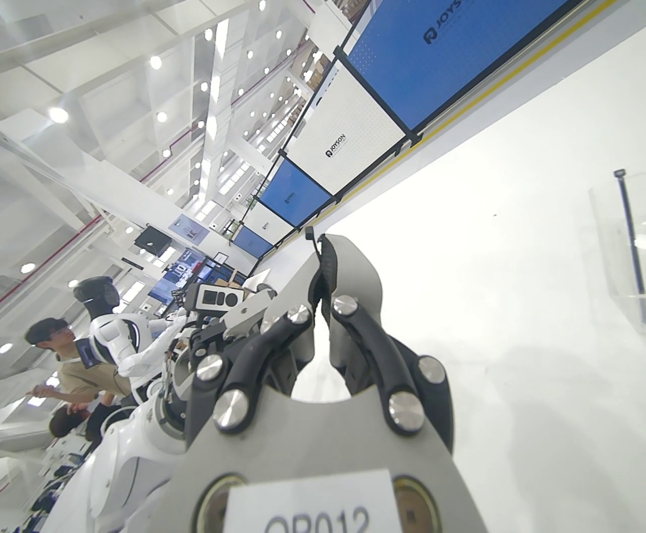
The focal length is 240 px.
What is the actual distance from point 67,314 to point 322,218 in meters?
6.00

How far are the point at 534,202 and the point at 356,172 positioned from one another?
291.9cm

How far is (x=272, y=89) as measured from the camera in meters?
6.50

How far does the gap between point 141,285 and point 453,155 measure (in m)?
6.82

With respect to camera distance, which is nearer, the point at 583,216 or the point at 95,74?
the point at 583,216

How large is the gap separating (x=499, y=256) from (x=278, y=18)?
8.82 meters

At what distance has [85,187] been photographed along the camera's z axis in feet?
13.42

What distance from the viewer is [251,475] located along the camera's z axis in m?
0.05

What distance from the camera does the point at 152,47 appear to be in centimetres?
415.7

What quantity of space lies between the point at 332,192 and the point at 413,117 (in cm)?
144.8

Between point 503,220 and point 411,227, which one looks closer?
point 503,220

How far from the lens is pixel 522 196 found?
0.26 meters

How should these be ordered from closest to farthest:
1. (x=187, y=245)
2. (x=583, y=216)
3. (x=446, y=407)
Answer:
(x=446, y=407) → (x=583, y=216) → (x=187, y=245)

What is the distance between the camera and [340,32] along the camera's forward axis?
5307 millimetres

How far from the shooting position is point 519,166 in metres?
0.28

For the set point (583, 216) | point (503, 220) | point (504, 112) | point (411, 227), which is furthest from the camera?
point (504, 112)

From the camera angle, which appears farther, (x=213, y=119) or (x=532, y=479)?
(x=213, y=119)

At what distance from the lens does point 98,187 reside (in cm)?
419.4

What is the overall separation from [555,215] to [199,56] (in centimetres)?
753.5

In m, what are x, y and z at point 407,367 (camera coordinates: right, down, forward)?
(0.024, 0.034, 0.068)

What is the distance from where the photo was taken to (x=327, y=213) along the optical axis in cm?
342.5

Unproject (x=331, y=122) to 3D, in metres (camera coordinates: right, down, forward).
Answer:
(0.044, -1.496, 2.544)

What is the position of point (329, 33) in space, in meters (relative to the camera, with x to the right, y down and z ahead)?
(0.039, -5.340, 5.418)
